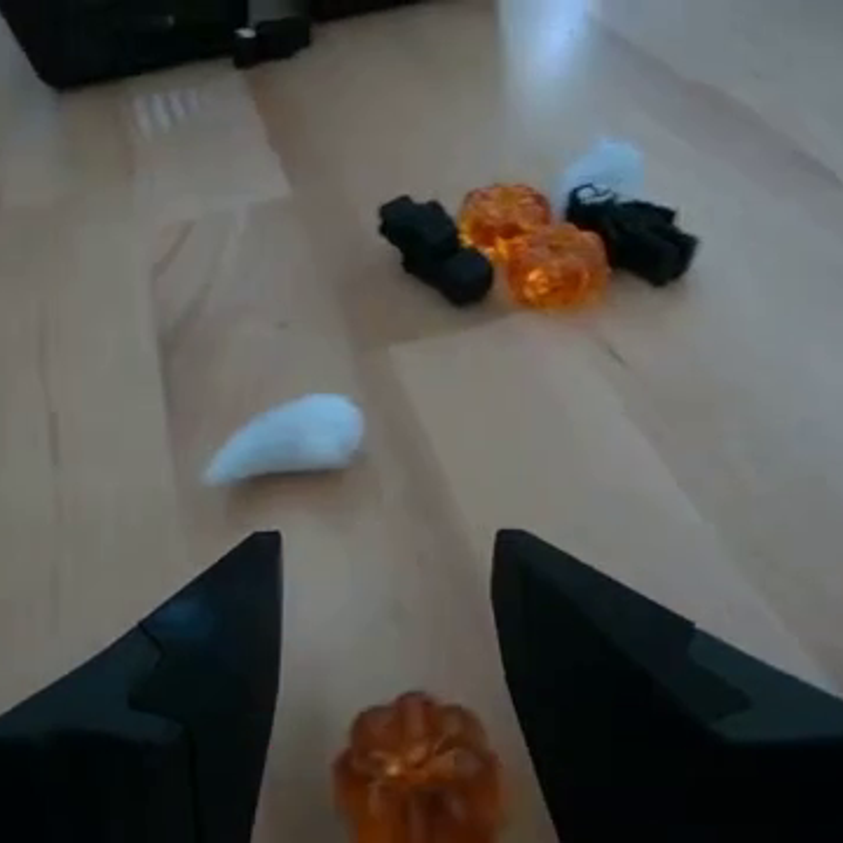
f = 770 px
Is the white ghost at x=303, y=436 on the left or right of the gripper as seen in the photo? I'm going with left.
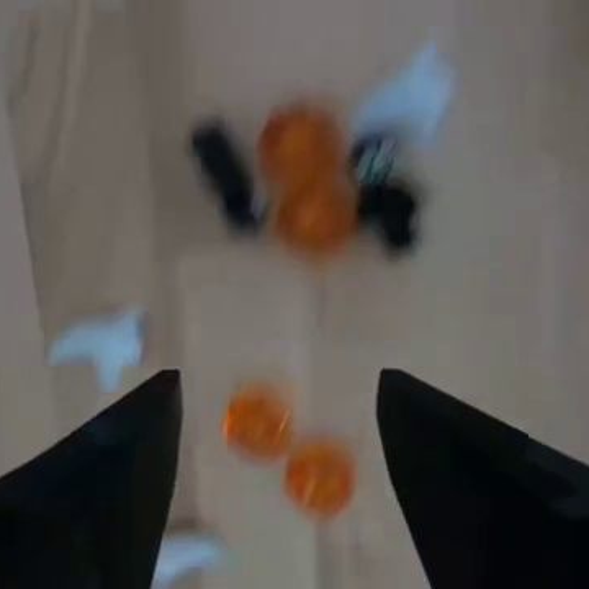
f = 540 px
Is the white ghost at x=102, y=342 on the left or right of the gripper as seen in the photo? I'm going with left.
